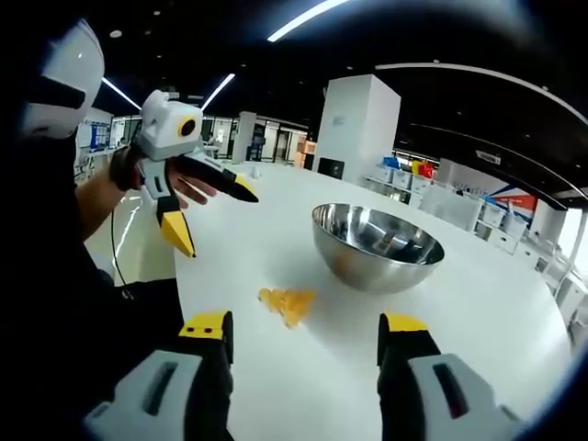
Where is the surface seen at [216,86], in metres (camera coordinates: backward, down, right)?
(-3.815, -3.576, -2.271)

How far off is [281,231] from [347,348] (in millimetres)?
283

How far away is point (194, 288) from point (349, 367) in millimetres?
195

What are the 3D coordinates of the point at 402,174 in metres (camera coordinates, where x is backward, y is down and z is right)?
(-2.319, -0.653, 1.355)

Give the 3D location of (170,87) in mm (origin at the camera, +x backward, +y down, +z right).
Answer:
(-3430, -3733, -3659)

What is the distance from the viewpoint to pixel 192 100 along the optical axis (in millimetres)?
4384

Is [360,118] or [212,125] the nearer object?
[360,118]

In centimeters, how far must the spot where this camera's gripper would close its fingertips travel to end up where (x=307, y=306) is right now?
10.2

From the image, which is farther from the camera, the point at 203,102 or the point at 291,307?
the point at 203,102

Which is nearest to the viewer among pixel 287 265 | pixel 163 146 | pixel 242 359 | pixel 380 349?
pixel 380 349

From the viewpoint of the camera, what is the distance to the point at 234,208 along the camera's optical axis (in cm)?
49.7

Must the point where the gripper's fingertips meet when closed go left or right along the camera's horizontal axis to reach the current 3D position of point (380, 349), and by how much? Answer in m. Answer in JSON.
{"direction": "right", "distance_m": 0.030}

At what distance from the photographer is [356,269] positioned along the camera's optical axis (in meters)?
0.19

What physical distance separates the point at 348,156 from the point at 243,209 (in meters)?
2.70

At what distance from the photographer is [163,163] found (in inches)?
6.97

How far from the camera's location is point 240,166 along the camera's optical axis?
4.231 feet

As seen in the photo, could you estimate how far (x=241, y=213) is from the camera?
1.536ft

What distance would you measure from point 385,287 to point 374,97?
3.28m

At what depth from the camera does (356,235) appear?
319 mm

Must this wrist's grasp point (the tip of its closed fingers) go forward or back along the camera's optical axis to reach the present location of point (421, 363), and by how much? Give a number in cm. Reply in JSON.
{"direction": "back", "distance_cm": 8.0}

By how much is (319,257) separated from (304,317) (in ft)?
0.47

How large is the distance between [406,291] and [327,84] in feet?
14.32

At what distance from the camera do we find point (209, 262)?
259 millimetres

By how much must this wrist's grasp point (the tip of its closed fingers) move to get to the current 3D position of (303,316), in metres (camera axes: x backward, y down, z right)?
(-0.074, 0.051, -0.010)

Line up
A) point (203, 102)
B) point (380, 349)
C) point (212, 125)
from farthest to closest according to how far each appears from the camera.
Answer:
point (212, 125) → point (203, 102) → point (380, 349)

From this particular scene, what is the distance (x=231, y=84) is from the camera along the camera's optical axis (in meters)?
3.73
